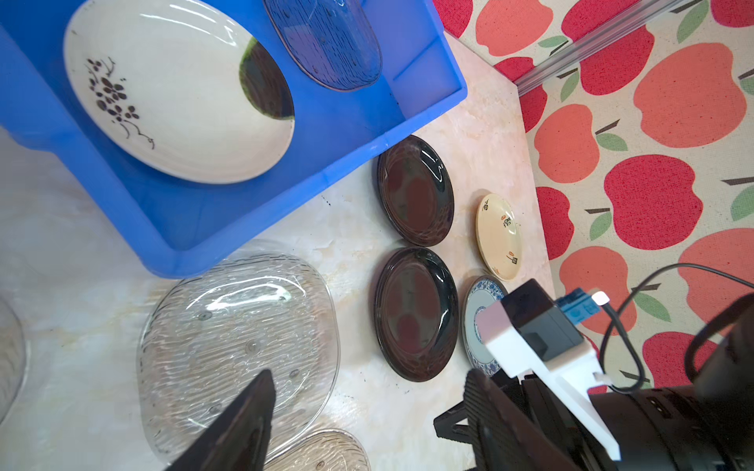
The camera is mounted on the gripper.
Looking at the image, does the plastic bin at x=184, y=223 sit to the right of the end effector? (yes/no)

no

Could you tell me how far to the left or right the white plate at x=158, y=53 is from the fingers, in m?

left by 0.167 metres

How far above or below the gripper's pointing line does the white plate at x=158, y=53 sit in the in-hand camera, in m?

up by 0.112 metres

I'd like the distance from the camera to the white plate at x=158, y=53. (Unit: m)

0.210 metres

